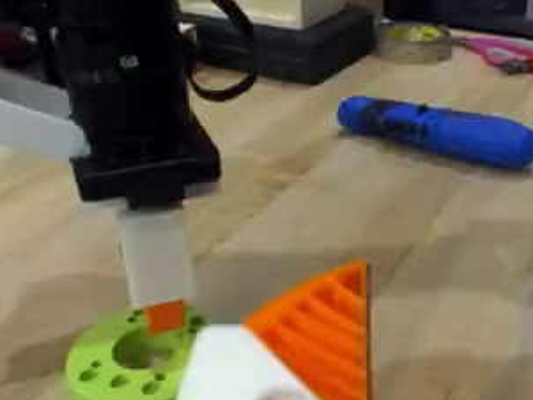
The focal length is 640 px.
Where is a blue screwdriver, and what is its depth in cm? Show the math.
Pixel: (486, 140)
Edge pixels: (445, 155), (454, 110)
Apparent size = √((454 - 445)² + (155 - 110)²) = 46 px
Physical size ≈ 4.3 cm
Distance from the camera = focal length × physical size / apparent size = 640 × 4.3 / 46 = 59.8 cm
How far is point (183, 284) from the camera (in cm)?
34.3
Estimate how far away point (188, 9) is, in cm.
83.2
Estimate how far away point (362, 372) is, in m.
0.163
